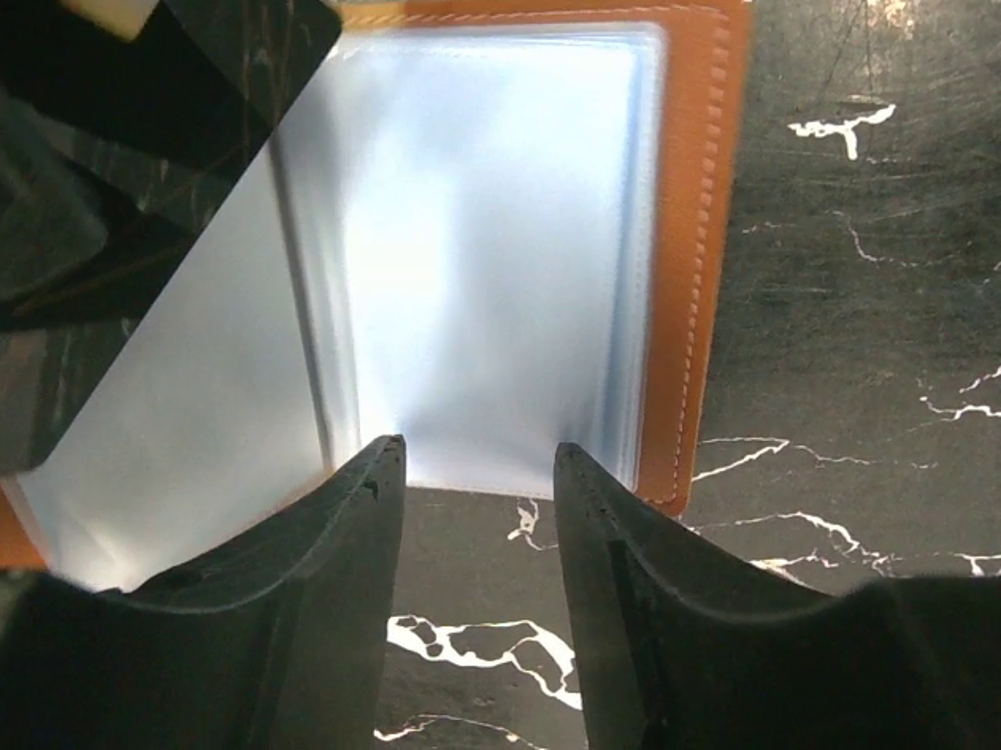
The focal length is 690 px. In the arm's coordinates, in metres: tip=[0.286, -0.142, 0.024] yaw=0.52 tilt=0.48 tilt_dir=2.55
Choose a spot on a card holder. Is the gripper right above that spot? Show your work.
Card holder: at (446, 283)
Going straight down, the gripper lands at: (486, 434)
Error right in the picture ≈ -0.008 m
Error up in the picture ≈ 0.036 m
Picture right, in the arm's axes = (cos(yaw), sin(yaw)) = (cos(0.52), sin(0.52)) = (0.868, 0.497)
Picture up, in the arm's axes = (-sin(yaw), cos(yaw)) = (-0.497, 0.868)
Move = error right × picture right + error up × picture up = -0.008 × (0.868, 0.497) + 0.036 × (-0.497, 0.868) = (-0.025, 0.027) m
Goal = tip + move = (0.286, -0.142) + (-0.025, 0.027) = (0.261, -0.115) m
Length of the move = √((-0.025)² + 0.027²) = 0.037 m
Lined up (within 0.02 m)? 0.037 ≥ 0.02, so no
